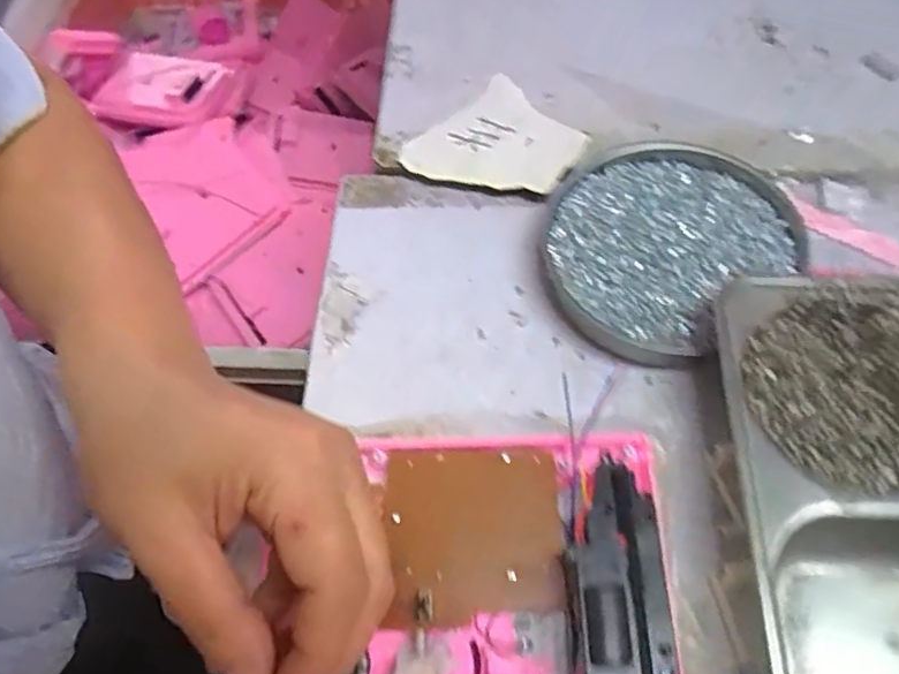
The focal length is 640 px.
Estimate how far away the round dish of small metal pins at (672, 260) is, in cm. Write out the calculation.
Opposite edges: (540, 257), (811, 257)
Real size ~ 15.0 cm
Size in the image = 811 - 540 = 271 px
Distance = focal length * real size / size in the image = 640 * 15.0 / 271 = 35.4 cm
